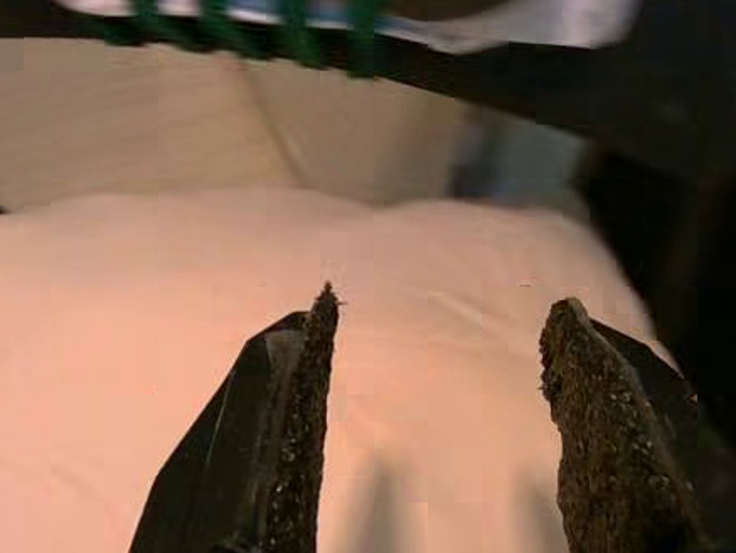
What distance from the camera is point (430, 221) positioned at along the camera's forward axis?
32.8cm

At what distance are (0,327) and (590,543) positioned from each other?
23.3cm

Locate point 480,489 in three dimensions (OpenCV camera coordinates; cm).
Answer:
(3.3, 6.2, 19.8)

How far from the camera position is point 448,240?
315mm

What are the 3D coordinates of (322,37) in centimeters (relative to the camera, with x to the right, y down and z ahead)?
(-1.9, -10.2, 28.3)

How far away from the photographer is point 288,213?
321 millimetres

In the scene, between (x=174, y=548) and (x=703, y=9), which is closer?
(x=174, y=548)

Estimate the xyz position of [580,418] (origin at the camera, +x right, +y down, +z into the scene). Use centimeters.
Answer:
(3.0, 2.0, 9.6)

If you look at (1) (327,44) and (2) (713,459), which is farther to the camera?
(1) (327,44)

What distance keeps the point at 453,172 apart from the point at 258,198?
0.23 meters

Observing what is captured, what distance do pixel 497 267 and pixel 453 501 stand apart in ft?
0.44

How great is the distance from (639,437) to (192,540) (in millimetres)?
50

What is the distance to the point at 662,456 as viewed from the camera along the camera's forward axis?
0.239 feet

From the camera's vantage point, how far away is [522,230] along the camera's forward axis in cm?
34.0

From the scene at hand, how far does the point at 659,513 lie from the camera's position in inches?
2.82

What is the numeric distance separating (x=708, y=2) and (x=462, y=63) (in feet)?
0.32

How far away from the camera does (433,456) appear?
0.20 metres

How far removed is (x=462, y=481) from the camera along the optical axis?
0.20 meters

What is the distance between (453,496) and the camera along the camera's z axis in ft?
0.64

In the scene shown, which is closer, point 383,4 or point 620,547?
point 620,547

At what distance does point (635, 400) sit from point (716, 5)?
0.775 feet
